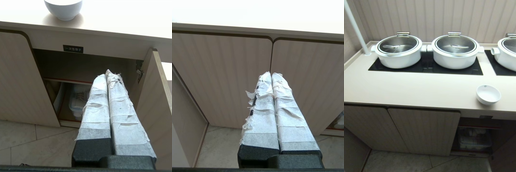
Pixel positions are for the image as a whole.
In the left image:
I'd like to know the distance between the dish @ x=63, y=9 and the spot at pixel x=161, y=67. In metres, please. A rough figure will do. 0.30
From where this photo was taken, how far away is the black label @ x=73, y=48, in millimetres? 516
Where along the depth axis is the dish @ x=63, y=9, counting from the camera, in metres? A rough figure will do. 0.40
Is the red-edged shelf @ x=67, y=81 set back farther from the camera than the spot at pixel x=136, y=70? Yes.
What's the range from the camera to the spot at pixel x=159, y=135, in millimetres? 378
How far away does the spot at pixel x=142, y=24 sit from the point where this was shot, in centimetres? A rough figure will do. 44
